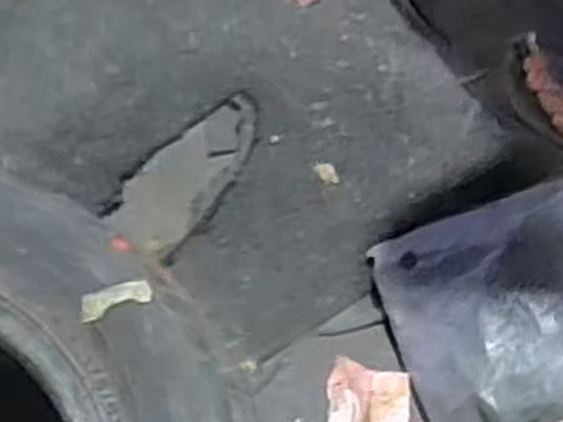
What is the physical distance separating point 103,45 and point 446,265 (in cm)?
41.5

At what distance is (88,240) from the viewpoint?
63.2cm

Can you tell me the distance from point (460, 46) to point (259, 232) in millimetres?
261

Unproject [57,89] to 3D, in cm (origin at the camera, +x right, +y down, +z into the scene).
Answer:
(-20.0, -10.8, 92.3)

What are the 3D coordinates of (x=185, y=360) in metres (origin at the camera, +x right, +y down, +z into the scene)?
(-0.058, 0.091, 0.592)

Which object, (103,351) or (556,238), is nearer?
(103,351)

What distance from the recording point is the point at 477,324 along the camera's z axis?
2.270ft

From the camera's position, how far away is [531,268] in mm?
697

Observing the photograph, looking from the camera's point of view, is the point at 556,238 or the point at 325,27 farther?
the point at 325,27

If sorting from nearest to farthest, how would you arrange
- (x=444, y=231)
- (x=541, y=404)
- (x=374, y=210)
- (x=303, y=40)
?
1. (x=541, y=404)
2. (x=444, y=231)
3. (x=374, y=210)
4. (x=303, y=40)

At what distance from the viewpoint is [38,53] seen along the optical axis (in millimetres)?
947

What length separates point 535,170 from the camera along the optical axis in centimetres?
81.5

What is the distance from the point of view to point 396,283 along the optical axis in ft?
2.454

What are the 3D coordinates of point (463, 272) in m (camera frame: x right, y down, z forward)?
(0.136, 0.046, 0.711)

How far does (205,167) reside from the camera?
85.8 centimetres

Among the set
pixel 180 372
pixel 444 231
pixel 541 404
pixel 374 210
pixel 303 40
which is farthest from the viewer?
pixel 303 40

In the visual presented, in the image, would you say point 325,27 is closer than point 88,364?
No

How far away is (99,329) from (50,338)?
0.123 ft

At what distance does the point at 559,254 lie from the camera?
2.275 feet

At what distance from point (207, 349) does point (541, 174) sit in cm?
36.0

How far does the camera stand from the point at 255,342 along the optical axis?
763mm

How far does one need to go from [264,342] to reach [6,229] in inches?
8.59

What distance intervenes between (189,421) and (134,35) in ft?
1.592
